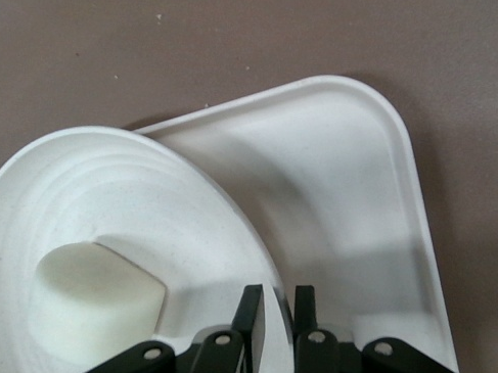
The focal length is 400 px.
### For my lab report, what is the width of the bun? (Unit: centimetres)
Maybe 5.9 centimeters.

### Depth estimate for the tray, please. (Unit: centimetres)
Looks like 16.1 centimeters.

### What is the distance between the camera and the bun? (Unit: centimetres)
17.5 centimeters or so.

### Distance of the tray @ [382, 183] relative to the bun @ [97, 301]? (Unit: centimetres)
approx 13.6 centimeters

